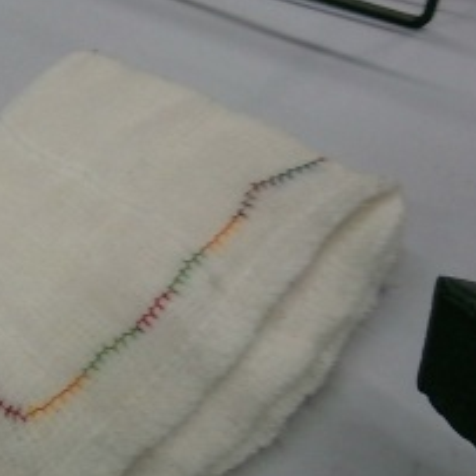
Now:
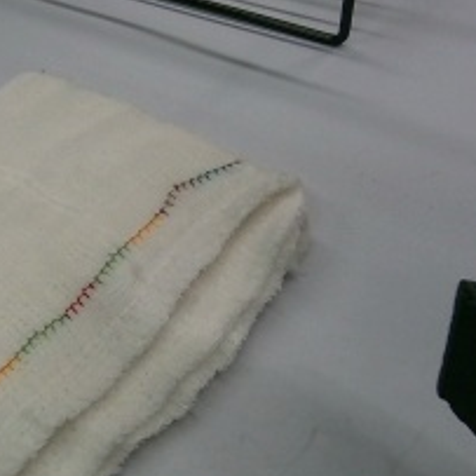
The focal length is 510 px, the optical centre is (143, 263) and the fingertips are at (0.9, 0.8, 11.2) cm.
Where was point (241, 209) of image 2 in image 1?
[333, 214]
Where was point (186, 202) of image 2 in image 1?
[267, 204]
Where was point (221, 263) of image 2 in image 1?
[309, 275]
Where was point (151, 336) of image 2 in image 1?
[234, 355]
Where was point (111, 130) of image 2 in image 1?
[177, 119]
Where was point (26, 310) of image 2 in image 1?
[93, 321]
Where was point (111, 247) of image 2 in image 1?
[185, 253]
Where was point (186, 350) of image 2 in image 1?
[274, 372]
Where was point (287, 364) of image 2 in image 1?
[382, 390]
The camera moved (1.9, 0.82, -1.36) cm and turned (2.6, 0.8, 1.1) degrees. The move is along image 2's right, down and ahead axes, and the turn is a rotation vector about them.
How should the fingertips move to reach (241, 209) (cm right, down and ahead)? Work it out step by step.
Same point in image 1: (333, 214)
Lens distortion: small
With the camera's turn undone = (333, 214) rotated by (-2.6, -0.8, -1.1) degrees = (324, 234)
Parallax in x = 324 - 241 = 83 px
Pixels from centre = 324 - 143 = 181 px
Depth = (focal length * move right - pixels from centre * move ahead) / parallax = (510 * 1.9 - 181 * (-1.36)) / 83 = (969 - (-246.16)) / 83 = 1215.16 / 83 = 14.6 cm
Right of the camera = (x - centre x) * depth / focal length = (241 - 143) * 14.6 / 510 = 2.8 cm
Down from the camera = (y - centre y) * depth / focal length = (209 - 263) * 14.6 / 510 = -1.5 cm
From the fingertips = (right, down, depth) - fingertips = (2.8, -1.5, 14.6) - (0.9, 0.8, 11.2) = (1.9, -2.3, 3.4) cm
Between the fingers? no
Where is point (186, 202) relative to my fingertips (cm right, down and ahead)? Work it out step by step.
Same point in image 1: (267, 204)
Lens distortion: small
With the camera's turn undone = (267, 204) rotated by (-2.6, -0.8, -1.1) degrees = (258, 225)
Parallax in x = 258 - 186 = 72 px
Pixels from centre = 258 - 143 = 115 px
Depth = (focal length * move right - pixels from centre * move ahead) / parallax = (510 * 1.9 - 115 * (-1.36)) / 72 = (969 - (-156.4)) / 72 = 1125.4 / 72 = 15.6 cm
Right of the camera = (x - centre x) * depth / focal length = (186 - 143) * 15.6 / 510 = 1.3 cm
Down from the camera = (y - centre y) * depth / focal length = (202 - 263) * 15.6 / 510 = -1.9 cm
From the fingertips = (right, down, depth) - fingertips = (1.3, -1.9, 15.6) - (0.9, 0.8, 11.2) = (0.4, -2.7, 4.4) cm
Between the fingers? no
